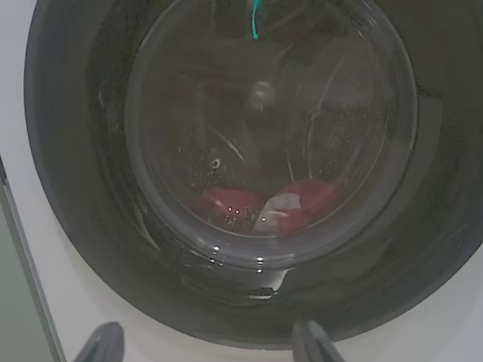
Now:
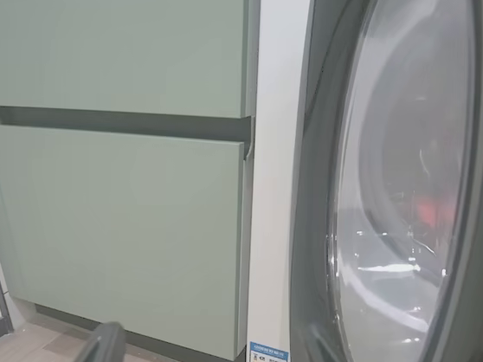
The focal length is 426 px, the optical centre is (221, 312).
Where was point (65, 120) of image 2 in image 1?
out of view
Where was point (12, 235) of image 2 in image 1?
out of view
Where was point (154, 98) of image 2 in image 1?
out of view
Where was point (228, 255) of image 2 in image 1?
[20, 290]
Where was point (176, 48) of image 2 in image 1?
out of view
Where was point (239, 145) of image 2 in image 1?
out of view
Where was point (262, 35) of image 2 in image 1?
out of view
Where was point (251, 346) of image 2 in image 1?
out of view
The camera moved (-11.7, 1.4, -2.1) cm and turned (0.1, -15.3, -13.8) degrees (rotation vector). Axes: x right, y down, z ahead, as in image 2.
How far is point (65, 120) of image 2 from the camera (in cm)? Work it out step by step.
Match in image 1: out of view, so can't triangulate
Depth ~ 72.8 cm
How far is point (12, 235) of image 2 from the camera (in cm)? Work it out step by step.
Match in image 1: out of view, so can't triangulate
Depth ~ 92.0 cm
